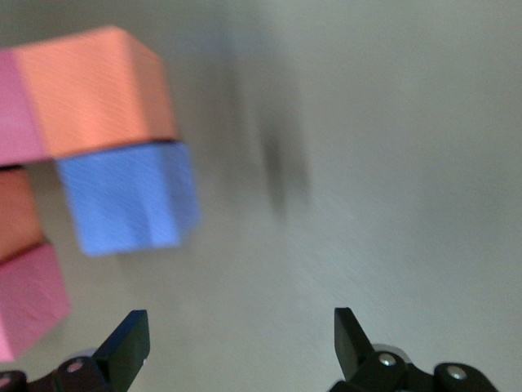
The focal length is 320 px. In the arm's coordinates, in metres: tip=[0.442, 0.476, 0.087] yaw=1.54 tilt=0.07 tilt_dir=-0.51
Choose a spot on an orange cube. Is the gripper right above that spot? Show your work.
Orange cube: at (96, 85)
Going straight down, the gripper lands at: (252, 251)
Offset right in the image ≈ -0.079 m
Offset up in the image ≈ 0.119 m
Image right, in the arm's axes = (cos(yaw), sin(yaw)) = (cos(1.54), sin(1.54)) = (0.031, 1.000)
Image up, in the arm's axes = (-sin(yaw), cos(yaw)) = (-1.000, 0.031)
Move = offset right · image right + offset up · image up = -0.079 · (0.031, 1.000) + 0.119 · (-1.000, 0.031) = (-0.121, -0.075) m
Goal = tip + move = (0.442, 0.476) + (-0.121, -0.075) = (0.321, 0.401) m
Length of the move = √((-0.121)² + (-0.075)²) = 0.142 m
Lined up (within 0.02 m)? 0.142 ≥ 0.02, so no
